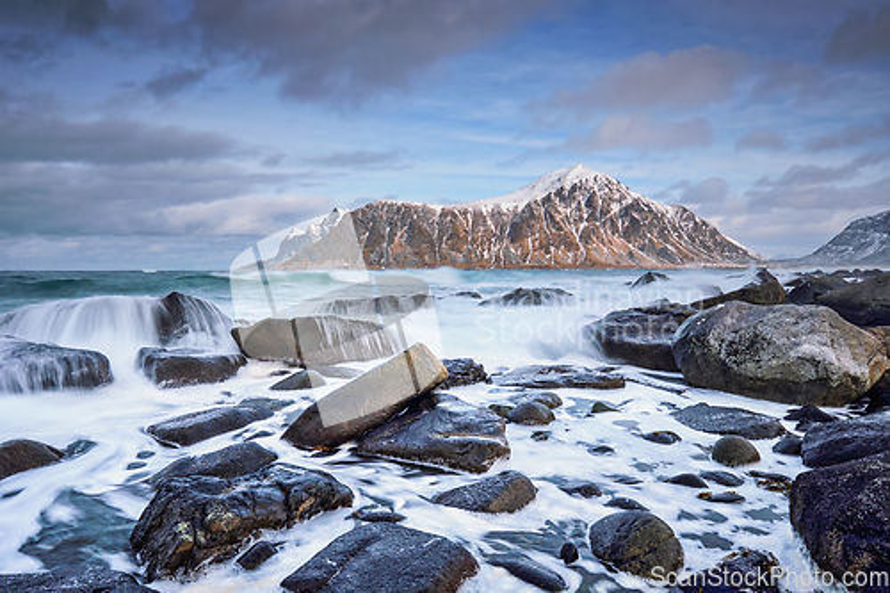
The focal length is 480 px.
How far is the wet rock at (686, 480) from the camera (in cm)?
299.8
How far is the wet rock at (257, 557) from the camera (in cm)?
218.2
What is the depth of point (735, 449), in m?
3.309
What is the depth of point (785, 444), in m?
3.443
